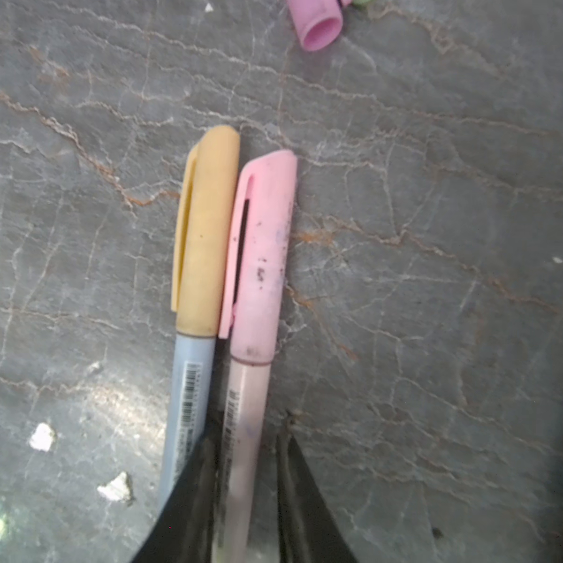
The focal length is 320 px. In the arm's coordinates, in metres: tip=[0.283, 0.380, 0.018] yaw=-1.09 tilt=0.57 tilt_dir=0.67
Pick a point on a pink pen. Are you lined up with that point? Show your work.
Pink pen: at (267, 180)
Spot straight below the gripper: (241, 454)
Error right in the picture ≈ 0.008 m
Error up in the picture ≈ 0.075 m
Picture right, in the arm's axes = (cos(yaw), sin(yaw)) = (cos(-1.09), sin(-1.09)) = (0.462, -0.887)
Picture up, in the arm's axes = (-sin(yaw), cos(yaw)) = (0.887, 0.462)
Move = error right × picture right + error up × picture up = 0.008 × (0.462, -0.887) + 0.075 × (0.887, 0.462) = (0.070, 0.028) m
Goal = tip + move = (0.283, 0.380) + (0.070, 0.028) = (0.353, 0.408) m
Distance to move = √(0.070² + 0.028²) = 0.075 m
Lined up (within 0.02 m)? 0.075 ≥ 0.02, so no
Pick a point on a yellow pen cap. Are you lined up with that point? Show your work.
Yellow pen cap: at (211, 169)
Spot straight below the gripper: (241, 454)
Error right in the picture ≈ -0.008 m
Error up in the picture ≈ 0.079 m
Picture right, in the arm's axes = (cos(yaw), sin(yaw)) = (cos(-1.09), sin(-1.09)) = (0.462, -0.887)
Picture up, in the arm's axes = (-sin(yaw), cos(yaw)) = (0.887, 0.462)
Move = error right × picture right + error up × picture up = -0.008 × (0.462, -0.887) + 0.079 × (0.887, 0.462) = (0.066, 0.044) m
Goal = tip + move = (0.283, 0.380) + (0.066, 0.044) = (0.349, 0.424) m
Distance to move = √(0.066² + 0.044²) = 0.079 m
Lined up (within 0.02 m)? 0.079 ≥ 0.02, so no
